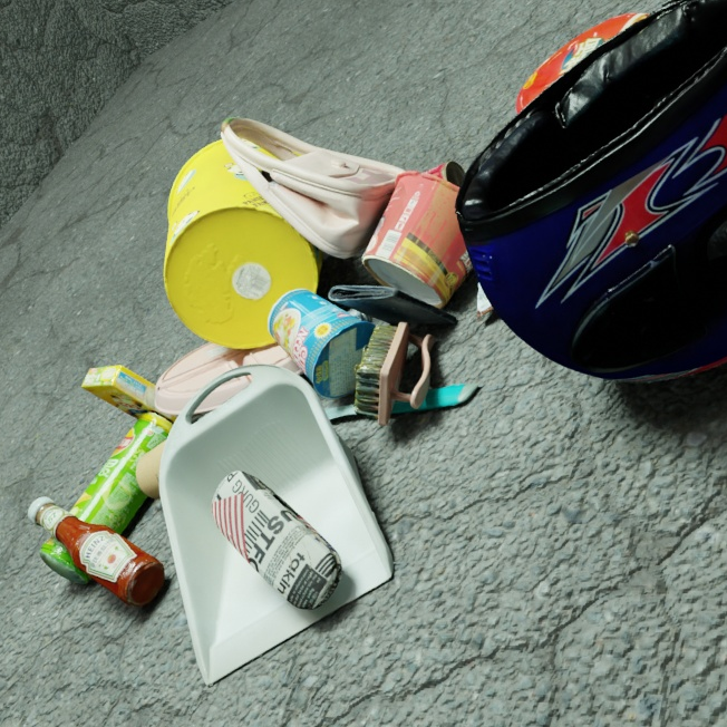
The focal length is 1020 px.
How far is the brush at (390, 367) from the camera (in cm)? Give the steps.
Edge pixels: (387, 325), (387, 424)
Real size across the view ≈ 10.3 cm
Apparent size = 424 − 325 = 99 px
Distance = focal length × real size ÷ apparent size = 1020 × 10.3 ÷ 99 = 106.1 cm
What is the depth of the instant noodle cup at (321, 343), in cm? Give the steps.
Edge pixels: (268, 320), (359, 362)
Real size across the view ≈ 11.3 cm
Apparent size = √((359 − 268)² + (362 − 320)²) = 100 px
Distance = focal length × real size ÷ apparent size = 1020 × 11.3 ÷ 100 = 115.3 cm
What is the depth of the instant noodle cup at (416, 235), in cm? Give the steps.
Edge pixels: (442, 163), (442, 306)
Real size across the view ≈ 16.2 cm
Apparent size = 306 − 163 = 143 px
Distance = focal length × real size ÷ apparent size = 1020 × 16.2 ÷ 143 = 115.6 cm
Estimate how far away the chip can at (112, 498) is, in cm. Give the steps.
Edge pixels: (170, 422), (56, 573)
Real size across the view ≈ 23.5 cm
Apparent size = √((170 − 56)² + (573 − 422)²) = 189 px
Distance = focal length × real size ÷ apparent size = 1020 × 23.5 ÷ 189 = 126.8 cm
